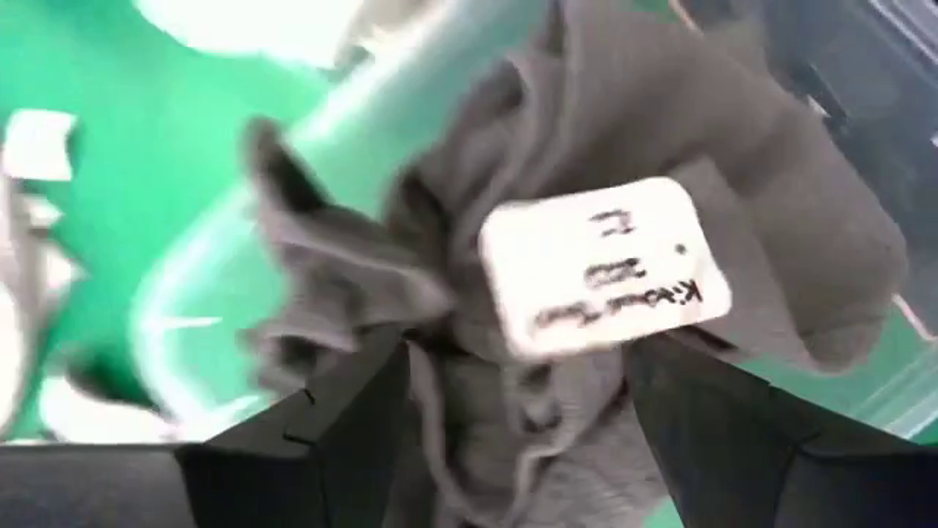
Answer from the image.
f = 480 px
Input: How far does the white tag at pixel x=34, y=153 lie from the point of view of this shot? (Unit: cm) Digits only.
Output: 32.8
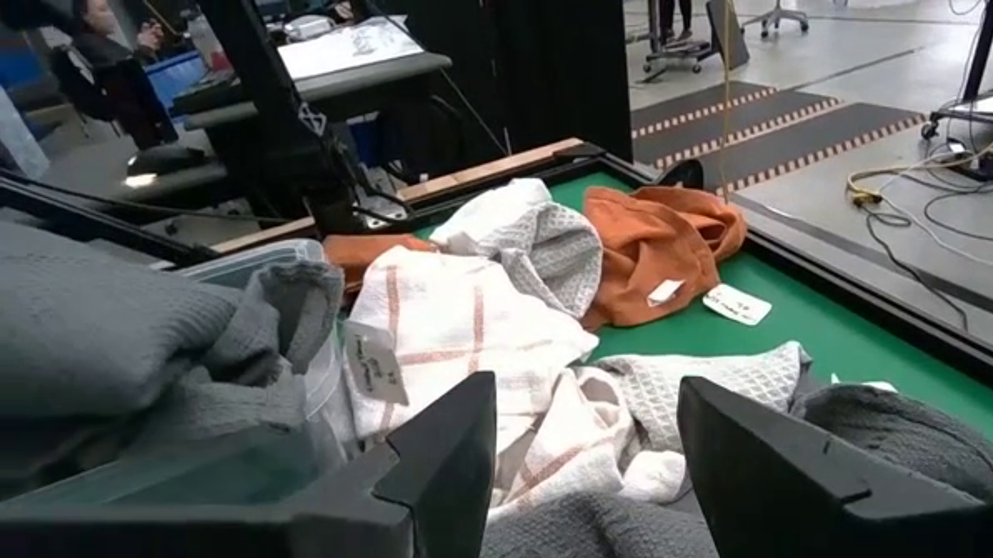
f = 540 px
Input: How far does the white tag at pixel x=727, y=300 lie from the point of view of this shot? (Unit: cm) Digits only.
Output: 46.8
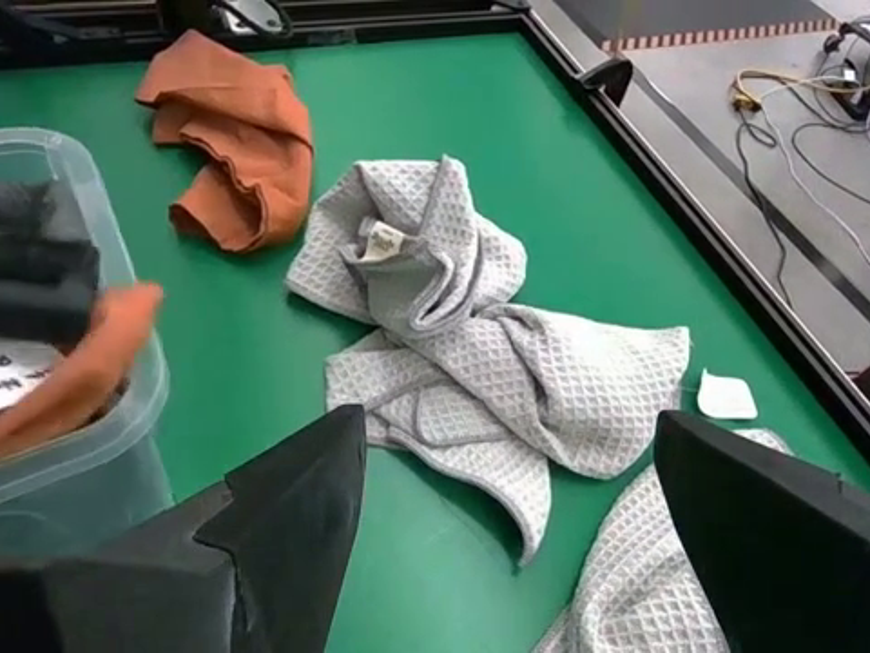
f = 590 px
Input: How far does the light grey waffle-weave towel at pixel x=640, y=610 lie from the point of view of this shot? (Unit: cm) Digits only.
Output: 30.4
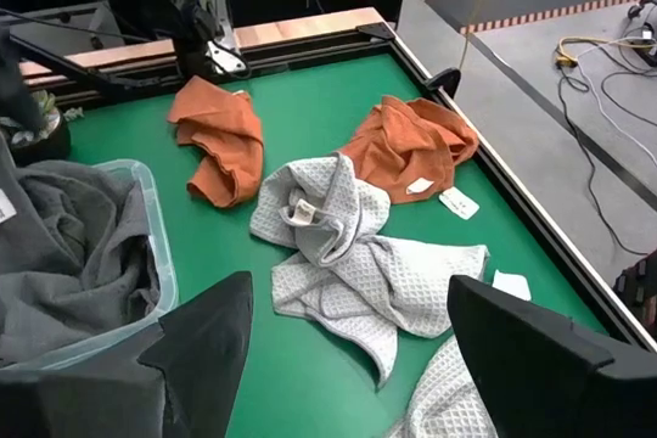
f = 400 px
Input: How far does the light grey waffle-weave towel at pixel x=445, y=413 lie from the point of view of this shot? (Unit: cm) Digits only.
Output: 36.2
